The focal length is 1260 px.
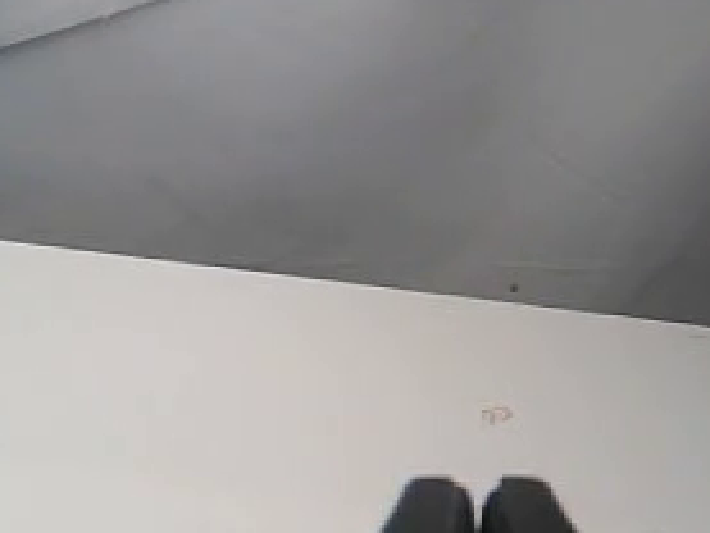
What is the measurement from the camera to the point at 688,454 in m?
0.54

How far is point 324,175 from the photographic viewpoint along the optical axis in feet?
2.57

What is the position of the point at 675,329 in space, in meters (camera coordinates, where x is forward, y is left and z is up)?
(0.664, -0.171, -0.034)

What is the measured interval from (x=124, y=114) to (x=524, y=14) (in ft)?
0.80

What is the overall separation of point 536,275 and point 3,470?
40.7cm

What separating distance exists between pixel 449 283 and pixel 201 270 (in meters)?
0.20

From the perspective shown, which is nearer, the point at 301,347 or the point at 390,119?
the point at 301,347

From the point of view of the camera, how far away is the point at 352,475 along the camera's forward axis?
50.1cm

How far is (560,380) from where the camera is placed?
0.59 meters

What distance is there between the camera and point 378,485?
49.7 centimetres

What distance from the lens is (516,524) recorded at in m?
0.10

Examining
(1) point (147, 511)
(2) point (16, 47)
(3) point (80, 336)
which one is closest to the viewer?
(1) point (147, 511)

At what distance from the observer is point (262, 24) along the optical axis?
74.0 cm

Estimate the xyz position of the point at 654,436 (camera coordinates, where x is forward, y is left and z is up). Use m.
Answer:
(0.554, -0.134, -0.076)

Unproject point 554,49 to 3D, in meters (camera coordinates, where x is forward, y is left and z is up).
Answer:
(0.739, -0.118, 0.128)

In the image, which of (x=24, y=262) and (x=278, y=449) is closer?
(x=278, y=449)

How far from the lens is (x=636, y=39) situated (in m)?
0.73

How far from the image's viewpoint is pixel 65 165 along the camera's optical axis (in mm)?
787

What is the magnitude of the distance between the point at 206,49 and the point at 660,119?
0.27 meters

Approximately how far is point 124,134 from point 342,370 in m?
0.27

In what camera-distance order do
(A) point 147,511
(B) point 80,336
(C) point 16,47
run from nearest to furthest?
1. (A) point 147,511
2. (B) point 80,336
3. (C) point 16,47

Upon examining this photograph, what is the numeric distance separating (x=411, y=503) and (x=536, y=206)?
26.99 inches

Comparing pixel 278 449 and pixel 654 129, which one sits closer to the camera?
pixel 278 449
